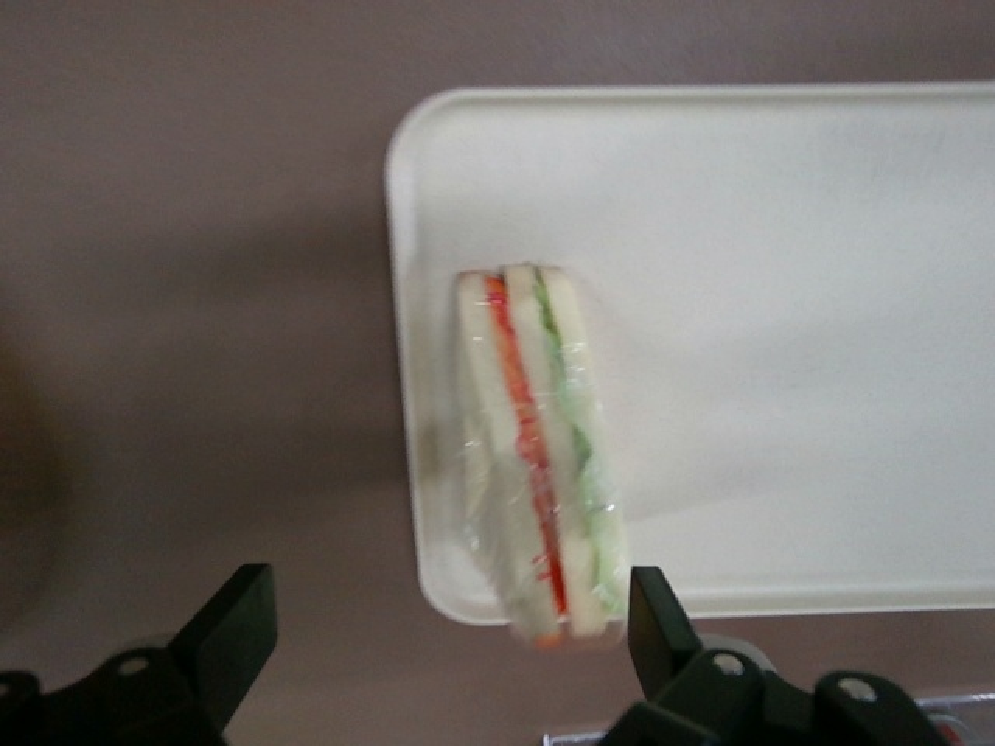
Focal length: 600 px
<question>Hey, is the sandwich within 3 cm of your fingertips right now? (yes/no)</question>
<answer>No.</answer>
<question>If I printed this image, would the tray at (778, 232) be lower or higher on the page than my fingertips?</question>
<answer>The tray at (778, 232) is higher in the image.</answer>
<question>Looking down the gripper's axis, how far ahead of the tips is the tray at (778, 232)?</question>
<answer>It's 12.0 cm.</answer>
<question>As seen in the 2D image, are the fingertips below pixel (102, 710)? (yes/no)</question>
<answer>No.</answer>
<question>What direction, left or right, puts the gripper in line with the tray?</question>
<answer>Should be right.</answer>
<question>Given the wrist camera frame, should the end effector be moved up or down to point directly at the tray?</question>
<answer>It's up.</answer>
